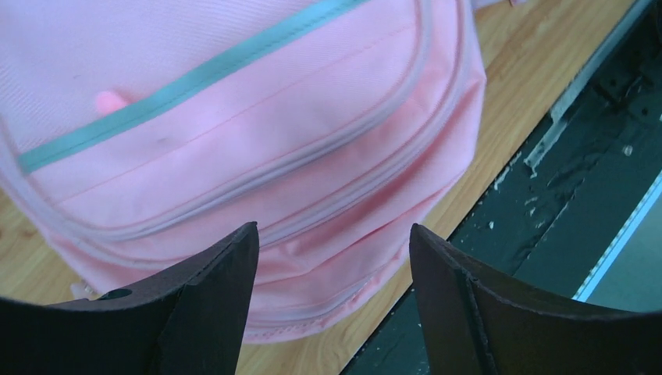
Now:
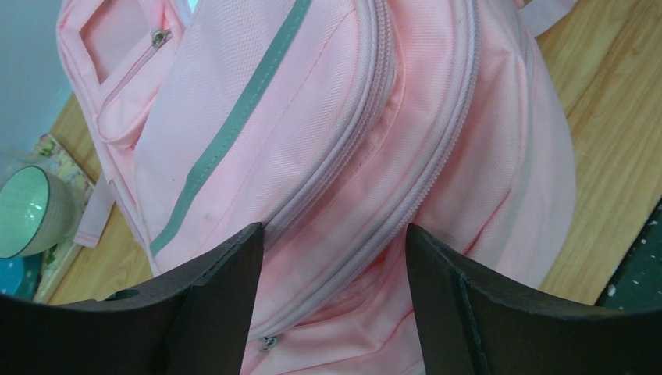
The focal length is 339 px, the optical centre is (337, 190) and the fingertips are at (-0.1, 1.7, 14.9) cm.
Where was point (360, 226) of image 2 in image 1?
[352, 179]
